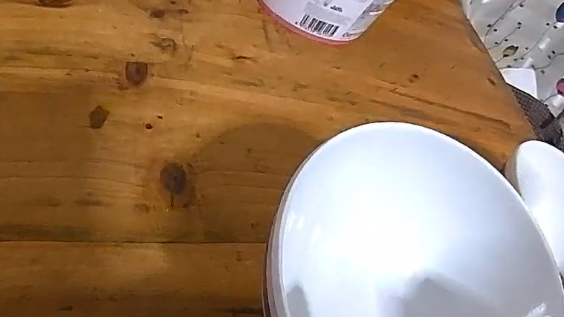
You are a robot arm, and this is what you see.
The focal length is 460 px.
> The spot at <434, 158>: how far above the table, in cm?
Roughly 7.7 centimeters
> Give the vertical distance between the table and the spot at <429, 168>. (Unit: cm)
Roughly 7.5 centimeters
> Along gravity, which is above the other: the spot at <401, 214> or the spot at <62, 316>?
The spot at <401, 214>
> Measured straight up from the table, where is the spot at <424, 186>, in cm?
Roughly 7.0 centimeters
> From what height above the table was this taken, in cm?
Roughly 16.9 centimeters
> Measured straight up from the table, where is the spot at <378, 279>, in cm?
Roughly 5.2 centimeters
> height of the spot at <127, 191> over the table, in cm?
Roughly 0.0 centimeters
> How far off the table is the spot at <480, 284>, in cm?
Roughly 5.9 centimeters
